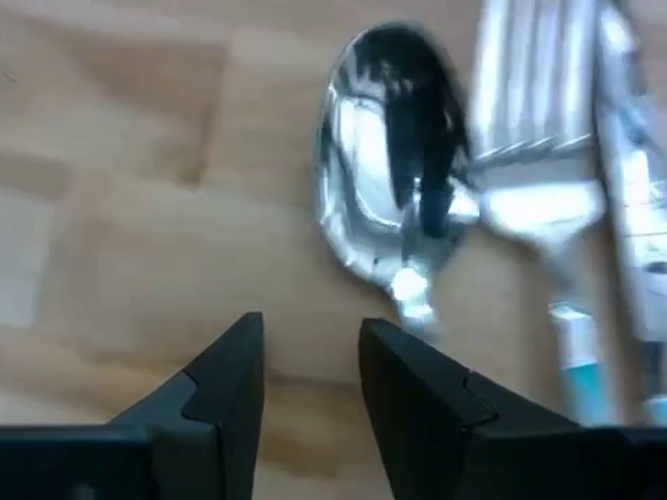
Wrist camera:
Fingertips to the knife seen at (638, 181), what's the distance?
8.8 cm
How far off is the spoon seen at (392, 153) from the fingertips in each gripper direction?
1.8 cm to the right, 4.2 cm up, 1.0 cm forward
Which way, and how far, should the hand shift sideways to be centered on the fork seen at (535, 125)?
5.5 cm to the right
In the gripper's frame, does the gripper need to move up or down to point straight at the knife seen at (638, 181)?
up
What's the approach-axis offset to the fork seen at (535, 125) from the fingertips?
1.8 cm
